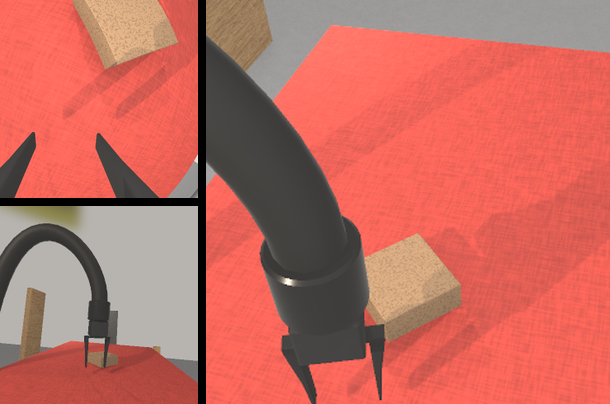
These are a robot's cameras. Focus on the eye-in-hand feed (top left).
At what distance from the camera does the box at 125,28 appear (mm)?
100 mm

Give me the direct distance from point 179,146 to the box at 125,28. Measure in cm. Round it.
22 cm

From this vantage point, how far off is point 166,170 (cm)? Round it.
20 cm

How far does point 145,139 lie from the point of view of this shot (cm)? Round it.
17 cm

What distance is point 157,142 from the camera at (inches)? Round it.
7 in

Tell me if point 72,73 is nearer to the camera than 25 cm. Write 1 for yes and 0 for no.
1

